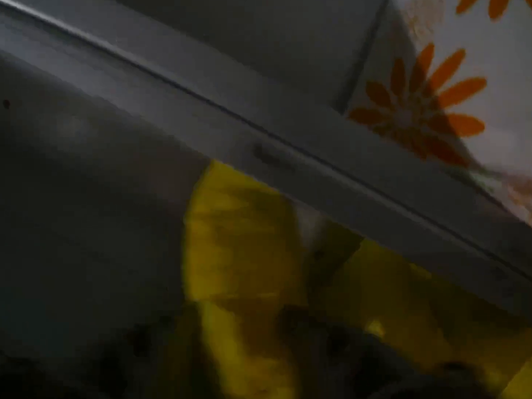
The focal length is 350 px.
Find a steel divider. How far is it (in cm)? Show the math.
Position in the image: (124, 61)
Edge pixels: (202, 154), (245, 67)
Size in pixels = √((245 − 202)² + (154 − 67)²) = 97 px
Physical size ≈ 2.5 cm
Distance = focal length × physical size ÷ size in pixels = 350 × 2.5 ÷ 97 = 9.0 cm
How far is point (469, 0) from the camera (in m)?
0.10
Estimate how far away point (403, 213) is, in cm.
9.2
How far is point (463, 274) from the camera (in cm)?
9.6
